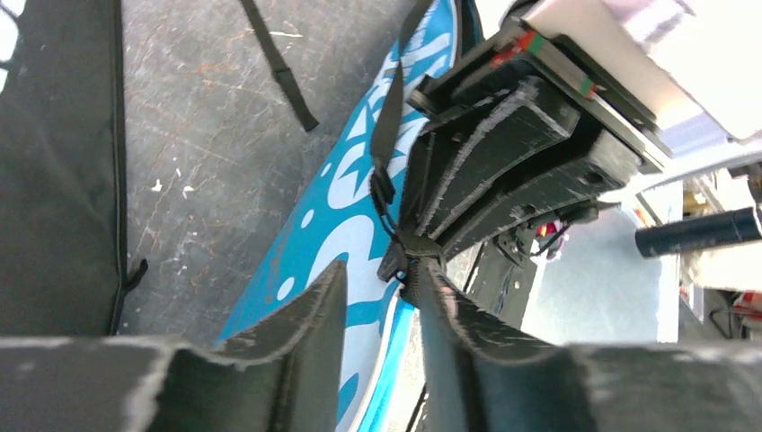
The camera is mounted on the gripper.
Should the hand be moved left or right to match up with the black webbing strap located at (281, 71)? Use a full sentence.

To grasp the black webbing strap located at (281, 71), the jaws have to slide left.

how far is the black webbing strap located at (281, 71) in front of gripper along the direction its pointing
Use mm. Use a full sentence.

The forward distance from the fingertips along the gripper's axis to the black webbing strap located at (281, 71) is 331 mm.

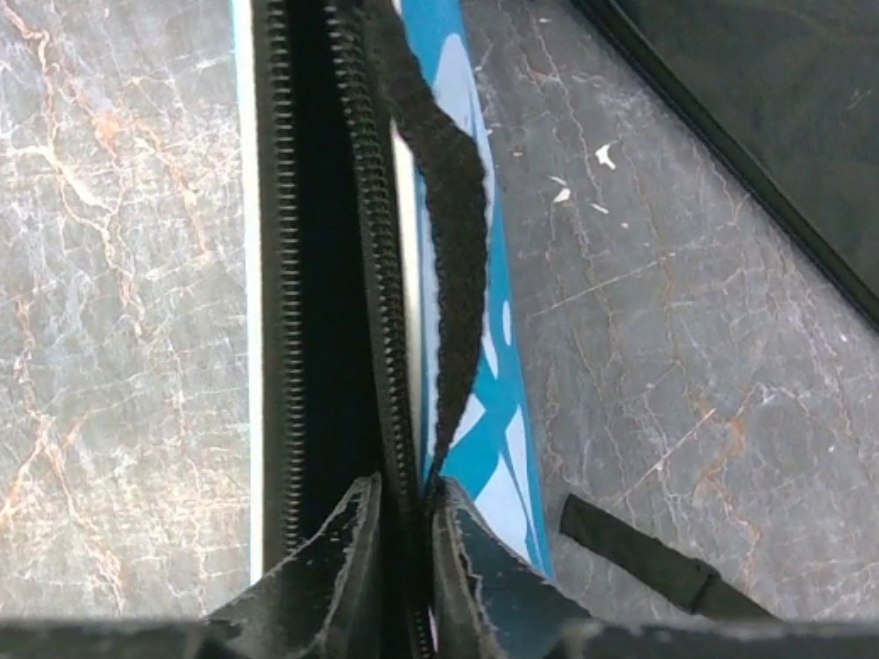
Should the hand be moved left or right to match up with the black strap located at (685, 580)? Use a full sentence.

To grasp the black strap located at (685, 580), the jaws have to slide right.

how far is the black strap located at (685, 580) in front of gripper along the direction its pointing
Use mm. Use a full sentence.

The forward distance from the fingertips along the gripper's axis to the black strap located at (685, 580) is 66 mm.

